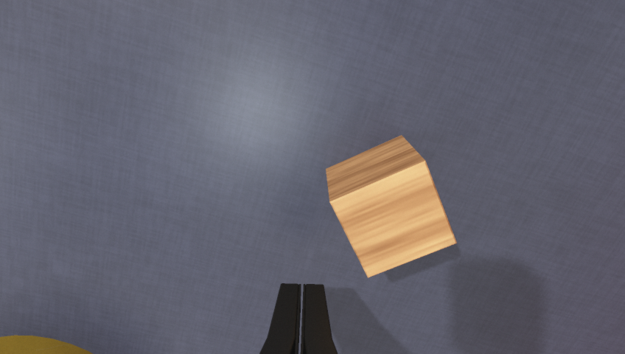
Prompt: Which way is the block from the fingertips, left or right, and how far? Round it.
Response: 3 centimeters to the right

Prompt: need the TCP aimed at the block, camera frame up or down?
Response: up

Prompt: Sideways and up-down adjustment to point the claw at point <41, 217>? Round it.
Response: 12 centimeters to the left; 2 centimeters up

